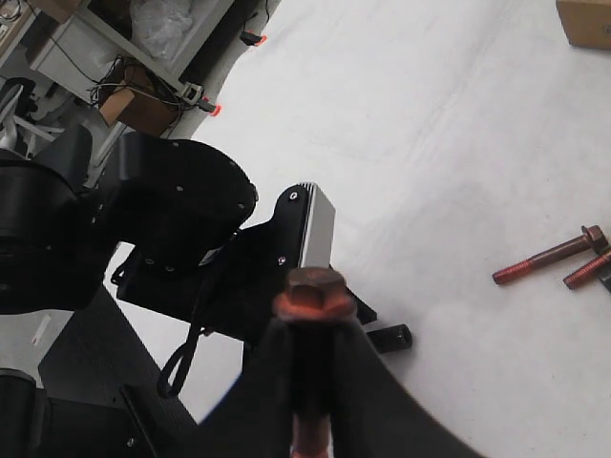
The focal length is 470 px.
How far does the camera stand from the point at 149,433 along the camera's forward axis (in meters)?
0.467

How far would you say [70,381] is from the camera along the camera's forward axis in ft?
2.026

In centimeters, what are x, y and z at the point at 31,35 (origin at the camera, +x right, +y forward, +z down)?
(-166.0, 282.0, -103.3)

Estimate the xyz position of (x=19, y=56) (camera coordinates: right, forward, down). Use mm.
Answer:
(-1852, 3022, -973)

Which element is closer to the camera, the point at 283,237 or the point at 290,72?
the point at 283,237

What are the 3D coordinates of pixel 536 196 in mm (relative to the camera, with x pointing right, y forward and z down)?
(167, 349, -10)

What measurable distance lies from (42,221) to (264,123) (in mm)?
409

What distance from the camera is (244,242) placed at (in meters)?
0.271

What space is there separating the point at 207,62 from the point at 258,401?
2785 mm

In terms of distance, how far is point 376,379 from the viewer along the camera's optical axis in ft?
0.284

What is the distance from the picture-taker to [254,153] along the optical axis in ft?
1.965

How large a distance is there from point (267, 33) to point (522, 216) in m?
0.508

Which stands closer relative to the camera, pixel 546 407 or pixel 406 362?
pixel 546 407

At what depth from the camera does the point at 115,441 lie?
1.493ft

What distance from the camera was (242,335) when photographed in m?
0.257

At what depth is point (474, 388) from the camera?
31.6cm

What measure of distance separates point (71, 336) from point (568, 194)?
645 millimetres

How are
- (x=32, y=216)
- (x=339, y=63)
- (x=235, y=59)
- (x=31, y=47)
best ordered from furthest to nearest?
1. (x=31, y=47)
2. (x=235, y=59)
3. (x=339, y=63)
4. (x=32, y=216)

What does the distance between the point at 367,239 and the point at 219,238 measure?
0.706 feet

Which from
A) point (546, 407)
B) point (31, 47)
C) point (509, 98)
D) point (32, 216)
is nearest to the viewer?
point (32, 216)

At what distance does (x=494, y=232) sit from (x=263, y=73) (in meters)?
0.432

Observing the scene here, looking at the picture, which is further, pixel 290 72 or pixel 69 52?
pixel 69 52

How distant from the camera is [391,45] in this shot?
0.527m
